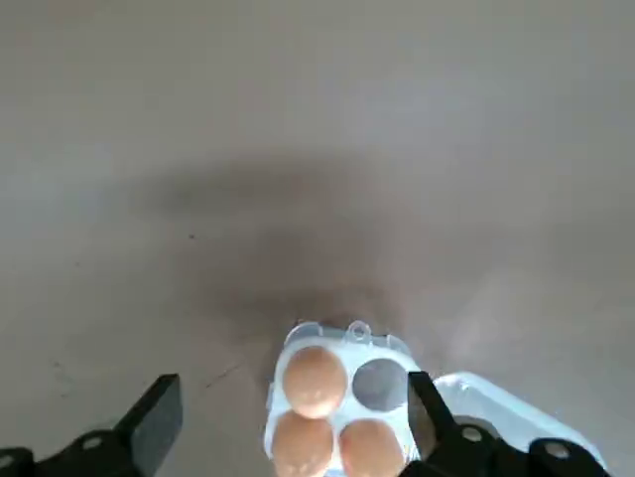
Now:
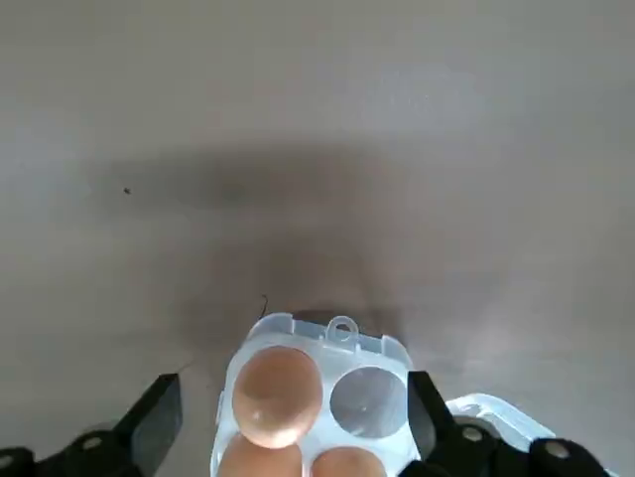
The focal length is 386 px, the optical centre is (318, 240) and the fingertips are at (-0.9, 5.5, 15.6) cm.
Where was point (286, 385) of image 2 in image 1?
[319, 374]
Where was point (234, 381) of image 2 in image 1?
[282, 373]
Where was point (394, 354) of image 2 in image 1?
[397, 348]
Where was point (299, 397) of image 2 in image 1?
[329, 383]
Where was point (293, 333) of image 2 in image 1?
[321, 336]
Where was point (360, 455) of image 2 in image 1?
[376, 424]
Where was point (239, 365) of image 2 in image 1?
[285, 361]
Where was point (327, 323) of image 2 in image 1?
[347, 328]
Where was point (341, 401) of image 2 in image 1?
[360, 384]
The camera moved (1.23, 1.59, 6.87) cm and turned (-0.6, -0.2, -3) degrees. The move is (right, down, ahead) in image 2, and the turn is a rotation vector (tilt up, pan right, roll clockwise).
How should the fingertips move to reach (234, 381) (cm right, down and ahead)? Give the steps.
Same point in image 1: (282, 373)
Lens distortion: small
Corrected for the turn = (282, 373) rotated by (0.6, 0.2, 3) degrees = (277, 366)
Parallax in x = 277 - 234 = 43 px
Pixels from centre = 277 - 318 = -41 px
Depth = (focal length * move right - pixels from centre * move ahead) / parallax = (386 * 1.23 - (-41) * 6.87) / 43 = (474.78 - (-281.67)) / 43 = 756.45 / 43 = 17.6 cm
Right of the camera = (x - centre x) * depth / focal length = (234 - 318) * 17.6 / 386 = -3.8 cm
Down from the camera = (y - centre y) * depth / focal length = (381 - 240) * 17.6 / 386 = 6.4 cm
From the fingertips = (right, down, depth) - fingertips = (-3.8, 6.4, 17.6) - (-0.9, 5.5, 15.6) = (-2.9, 0.9, 2.0) cm
Would the fingertips close on that exact spot? no
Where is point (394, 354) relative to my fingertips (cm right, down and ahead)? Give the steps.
Same point in image 1: (397, 348)
Lens distortion: small
Corrected for the turn = (397, 348) rotated by (0.6, 0.2, 3) degrees = (393, 348)
Parallax in y = 348 - 354 = -6 px, too small to triangulate
Depth by eye: about 19.6 cm
Right of the camera = (x - centre x) * depth / focal length = (394 - 318) * 19.6 / 386 = 3.9 cm
Down from the camera = (y - centre y) * depth / focal length = (354 - 240) * 19.6 / 386 = 5.8 cm
From the fingertips = (right, down, depth) - fingertips = (3.9, 5.8, 19.6) - (-0.9, 5.5, 15.6) = (4.8, 0.3, 4.0) cm
Would the fingertips close on that exact spot? no
